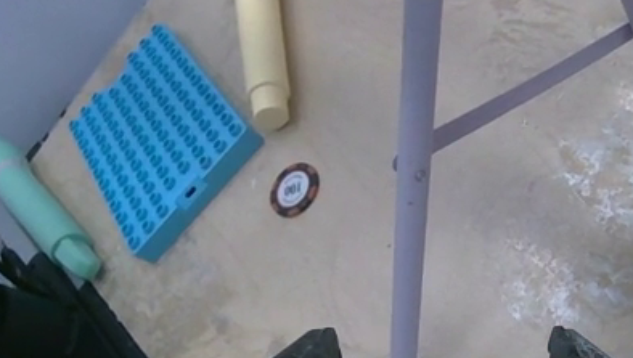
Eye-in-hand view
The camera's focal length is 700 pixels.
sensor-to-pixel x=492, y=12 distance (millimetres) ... 453
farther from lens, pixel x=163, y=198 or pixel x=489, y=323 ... pixel x=163, y=198
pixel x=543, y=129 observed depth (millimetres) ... 388
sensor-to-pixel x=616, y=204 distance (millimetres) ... 340
